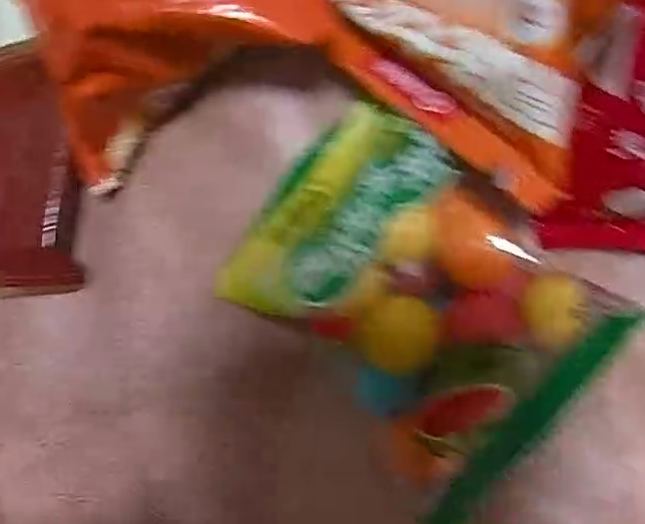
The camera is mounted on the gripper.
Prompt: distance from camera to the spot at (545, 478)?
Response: 17.0 centimeters

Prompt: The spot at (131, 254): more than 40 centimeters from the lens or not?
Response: no

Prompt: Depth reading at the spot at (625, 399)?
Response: 16.6 centimeters

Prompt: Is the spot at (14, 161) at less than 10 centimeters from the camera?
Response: no

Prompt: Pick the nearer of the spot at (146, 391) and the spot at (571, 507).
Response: the spot at (571, 507)

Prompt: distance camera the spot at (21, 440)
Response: 20.9 centimeters

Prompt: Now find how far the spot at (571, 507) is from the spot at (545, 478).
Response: 1.3 centimeters

